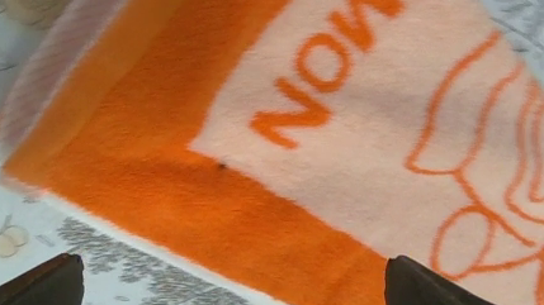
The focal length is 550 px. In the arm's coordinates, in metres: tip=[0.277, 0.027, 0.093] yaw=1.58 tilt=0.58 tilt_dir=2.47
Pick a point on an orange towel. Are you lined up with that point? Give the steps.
Orange towel: at (278, 104)
Going straight down, the gripper lands at: (158, 166)
Error right in the image ~ 0.052 m
Error up in the image ~ 0.020 m
Image right, in the arm's axes = (cos(yaw), sin(yaw)) = (cos(1.58), sin(1.58)) = (-0.009, 1.000)
Image up, in the arm's axes = (-sin(yaw), cos(yaw)) = (-1.000, -0.009)
Move = error right * image right + error up * image up = 0.052 * (-0.009, 1.000) + 0.020 * (-1.000, -0.009) = (-0.020, 0.052) m
New position = tip + move = (0.277, 0.027) + (-0.020, 0.052) = (0.257, 0.079) m
Distance to move = sqrt((-0.020)**2 + 0.052**2) = 0.056 m
Lined up (within 0.02 m)? 0.056 >= 0.02, so no
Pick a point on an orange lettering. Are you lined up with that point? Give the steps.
Orange lettering: at (383, 0)
Going straight down, the gripper lands at: (158, 166)
Error right in the image ~ 0.103 m
Error up in the image ~ 0.059 m
Image right, in the arm's axes = (cos(yaw), sin(yaw)) = (cos(1.58), sin(1.58)) = (-0.009, 1.000)
Image up, in the arm's axes = (-sin(yaw), cos(yaw)) = (-1.000, -0.009)
Move = error right * image right + error up * image up = 0.103 * (-0.009, 1.000) + 0.059 * (-1.000, -0.009) = (-0.060, 0.102) m
New position = tip + move = (0.277, 0.027) + (-0.060, 0.102) = (0.217, 0.129) m
Distance to move = sqrt((-0.060)**2 + 0.102**2) = 0.118 m
Lined up (within 0.02 m)? 0.118 >= 0.02, so no
